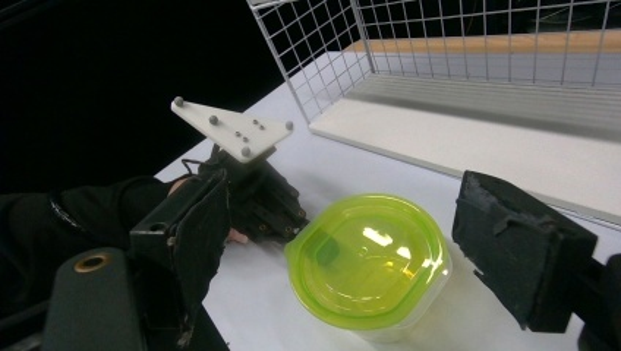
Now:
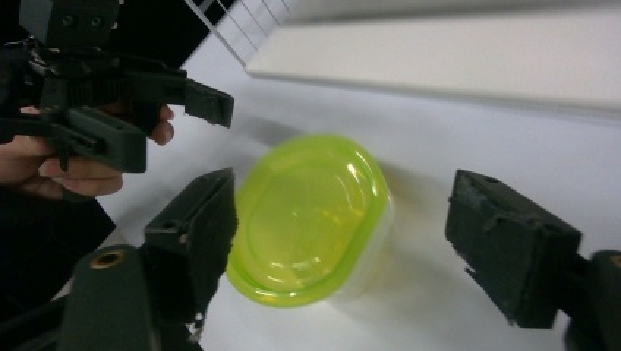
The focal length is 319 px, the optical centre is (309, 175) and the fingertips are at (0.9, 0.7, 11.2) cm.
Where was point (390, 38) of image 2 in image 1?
[444, 128]
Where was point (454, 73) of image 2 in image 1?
[501, 169]
